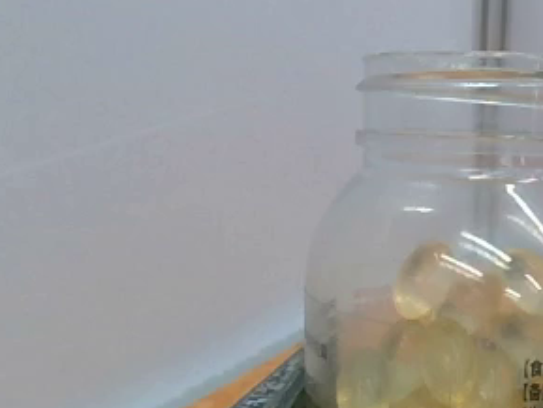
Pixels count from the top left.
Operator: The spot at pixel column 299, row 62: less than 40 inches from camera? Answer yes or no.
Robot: yes
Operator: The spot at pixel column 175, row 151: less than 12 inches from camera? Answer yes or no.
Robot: no
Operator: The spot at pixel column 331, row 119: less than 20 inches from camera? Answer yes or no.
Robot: no
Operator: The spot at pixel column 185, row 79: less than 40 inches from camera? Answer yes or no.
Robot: yes
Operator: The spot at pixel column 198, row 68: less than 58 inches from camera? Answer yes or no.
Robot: yes
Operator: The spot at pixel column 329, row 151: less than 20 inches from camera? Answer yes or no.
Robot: no
